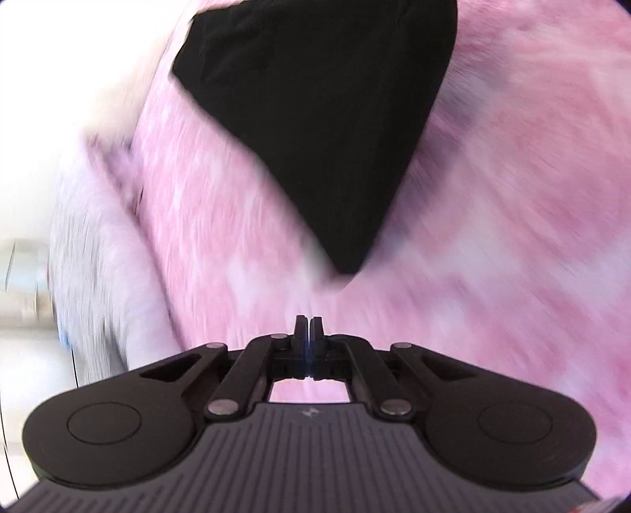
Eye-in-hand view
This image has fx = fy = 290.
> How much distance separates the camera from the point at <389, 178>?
About 18.8 cm
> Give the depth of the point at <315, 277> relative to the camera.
About 25.0 cm
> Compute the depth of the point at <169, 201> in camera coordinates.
About 52.3 cm
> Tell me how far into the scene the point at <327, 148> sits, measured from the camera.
About 22.9 cm
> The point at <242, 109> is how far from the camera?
About 32.4 cm
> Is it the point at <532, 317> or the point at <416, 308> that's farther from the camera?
The point at <416, 308>
